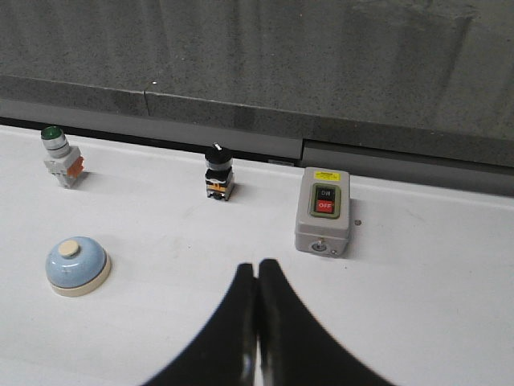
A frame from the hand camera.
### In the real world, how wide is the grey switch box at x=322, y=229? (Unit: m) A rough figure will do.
0.06 metres, roughly.

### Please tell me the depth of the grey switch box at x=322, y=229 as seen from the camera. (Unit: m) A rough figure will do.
The depth is 0.43 metres.

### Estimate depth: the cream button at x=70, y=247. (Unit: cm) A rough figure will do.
About 41 centimetres from the camera.

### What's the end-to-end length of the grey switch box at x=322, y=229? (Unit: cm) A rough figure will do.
I'd say 11 centimetres.

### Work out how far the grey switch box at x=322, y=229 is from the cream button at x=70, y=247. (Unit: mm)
It's about 264 millimetres.

